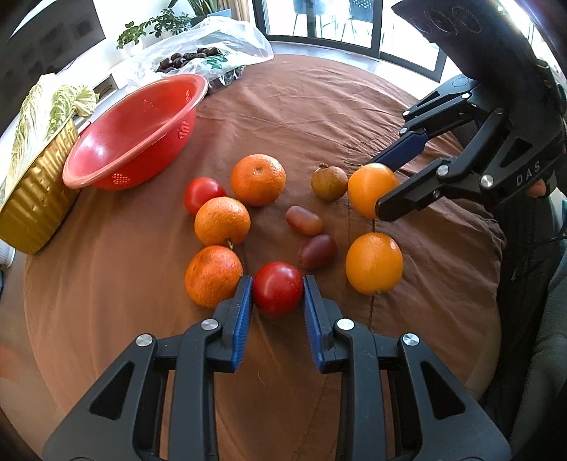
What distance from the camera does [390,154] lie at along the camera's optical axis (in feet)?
0.45

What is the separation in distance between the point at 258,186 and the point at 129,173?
0.408 ft

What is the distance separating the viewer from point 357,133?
0.20 meters

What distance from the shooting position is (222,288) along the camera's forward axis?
110mm

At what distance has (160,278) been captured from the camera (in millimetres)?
143

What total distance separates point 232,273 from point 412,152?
0.489ft

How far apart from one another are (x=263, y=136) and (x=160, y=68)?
336 millimetres

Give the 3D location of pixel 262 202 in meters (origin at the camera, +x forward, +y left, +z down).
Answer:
(0.152, 0.010, -0.017)

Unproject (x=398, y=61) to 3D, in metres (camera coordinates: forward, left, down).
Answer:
(1.364, -1.139, -1.560)

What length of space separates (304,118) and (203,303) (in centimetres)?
20.8

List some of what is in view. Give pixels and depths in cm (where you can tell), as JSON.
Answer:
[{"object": "brown round fruit", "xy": [329, 183], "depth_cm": 14.7}, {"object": "gold foil tray", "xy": [35, 199]}, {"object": "red perforated bowl", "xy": [142, 167], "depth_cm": 16.6}]

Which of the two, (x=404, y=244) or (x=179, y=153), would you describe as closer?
(x=404, y=244)

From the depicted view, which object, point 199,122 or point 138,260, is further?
point 199,122

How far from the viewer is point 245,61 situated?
0.903 ft

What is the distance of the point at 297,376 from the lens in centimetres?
10.5

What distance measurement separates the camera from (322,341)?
2.82 inches

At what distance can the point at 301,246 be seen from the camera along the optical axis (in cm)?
14.7
